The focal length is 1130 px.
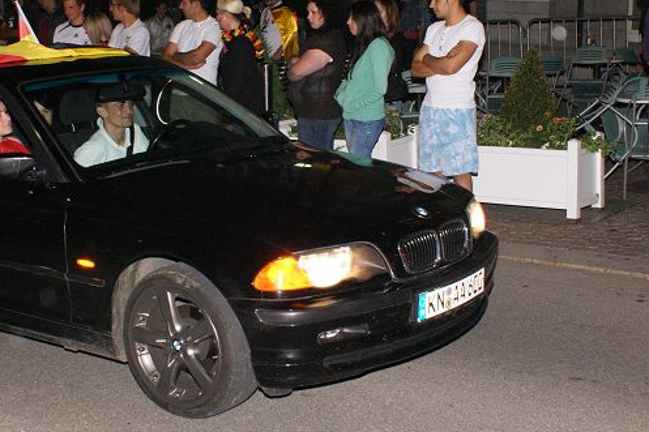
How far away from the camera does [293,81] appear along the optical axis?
9.00 metres

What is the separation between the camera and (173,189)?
5.38 meters

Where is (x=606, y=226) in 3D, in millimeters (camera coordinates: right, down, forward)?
(2253, 82, 9165)

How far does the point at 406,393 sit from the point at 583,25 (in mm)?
15132

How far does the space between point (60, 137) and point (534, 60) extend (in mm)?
5588

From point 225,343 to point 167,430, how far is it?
0.56 m

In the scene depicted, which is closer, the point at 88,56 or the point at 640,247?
the point at 88,56

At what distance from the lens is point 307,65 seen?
8793 mm

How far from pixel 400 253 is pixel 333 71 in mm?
4085

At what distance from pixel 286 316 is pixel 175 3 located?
21828 mm

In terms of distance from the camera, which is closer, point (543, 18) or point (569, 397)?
point (569, 397)

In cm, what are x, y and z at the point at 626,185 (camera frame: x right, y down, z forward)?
(274, -28, 1041)

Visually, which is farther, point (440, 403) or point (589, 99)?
point (589, 99)

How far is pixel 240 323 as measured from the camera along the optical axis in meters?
4.89

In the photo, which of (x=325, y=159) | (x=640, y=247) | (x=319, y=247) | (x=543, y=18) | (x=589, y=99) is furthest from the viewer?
(x=543, y=18)

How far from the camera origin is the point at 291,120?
38.0ft

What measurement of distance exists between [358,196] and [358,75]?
3585 millimetres

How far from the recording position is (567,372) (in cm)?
582

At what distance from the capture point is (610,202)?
10.1m

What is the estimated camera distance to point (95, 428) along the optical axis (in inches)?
204

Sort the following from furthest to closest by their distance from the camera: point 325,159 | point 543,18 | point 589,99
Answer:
point 543,18, point 589,99, point 325,159

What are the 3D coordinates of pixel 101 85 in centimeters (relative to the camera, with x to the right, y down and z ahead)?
(-123, -72, 612)

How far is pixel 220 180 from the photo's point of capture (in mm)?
5516
